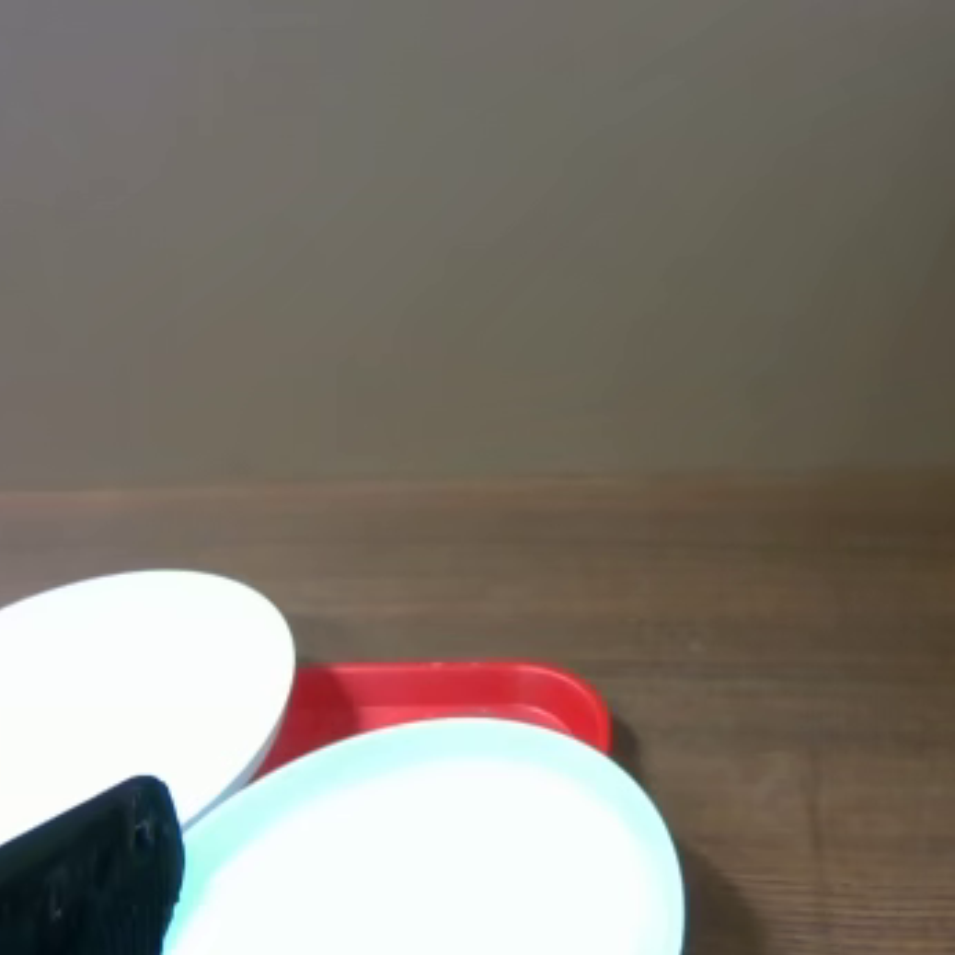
Operator: Which side edge, right or left, would the white plate at column 111, row 680 leave the frame through if it took the longest horizontal path out?
Robot: right
Operator: Is the part of the white plate at column 111, row 680 lost if only the left half of the frame is kept?
Robot: no
